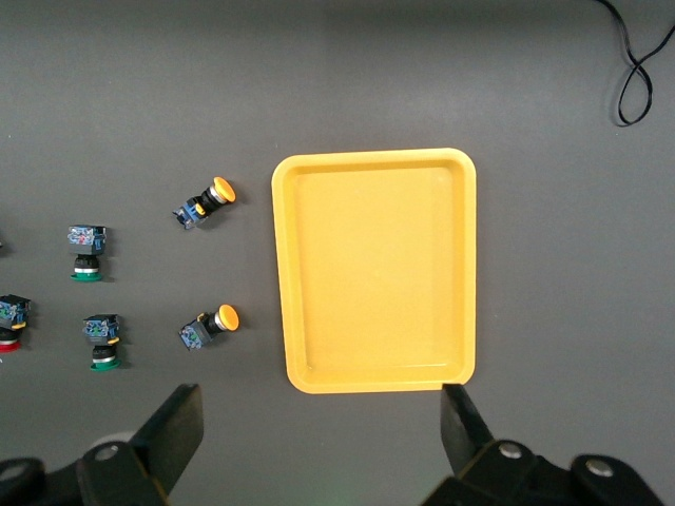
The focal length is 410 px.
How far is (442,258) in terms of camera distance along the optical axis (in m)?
0.574

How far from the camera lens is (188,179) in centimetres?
56.9

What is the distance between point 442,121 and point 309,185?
197 mm

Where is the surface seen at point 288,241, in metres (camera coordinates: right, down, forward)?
(-0.070, -0.017, 0.556)

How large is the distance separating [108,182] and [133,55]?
176mm

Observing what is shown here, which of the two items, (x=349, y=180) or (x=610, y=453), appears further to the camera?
(x=610, y=453)

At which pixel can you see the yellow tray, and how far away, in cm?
[378, 269], 57.9 cm

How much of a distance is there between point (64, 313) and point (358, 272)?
446 mm

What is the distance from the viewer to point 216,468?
64.7 centimetres

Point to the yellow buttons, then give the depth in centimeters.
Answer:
[209,202], 54.5 centimeters

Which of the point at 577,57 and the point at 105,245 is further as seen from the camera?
the point at 105,245

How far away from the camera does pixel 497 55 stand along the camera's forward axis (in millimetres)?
526

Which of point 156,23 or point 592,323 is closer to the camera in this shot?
point 156,23

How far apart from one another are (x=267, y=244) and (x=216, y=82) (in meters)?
0.227

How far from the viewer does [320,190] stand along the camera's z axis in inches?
22.13

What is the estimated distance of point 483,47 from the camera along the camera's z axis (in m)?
0.525

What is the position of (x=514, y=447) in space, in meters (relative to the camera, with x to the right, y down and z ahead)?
(0.045, 0.049, 0.104)

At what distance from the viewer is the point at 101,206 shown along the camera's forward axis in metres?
0.579

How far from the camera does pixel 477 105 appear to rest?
53.8 centimetres
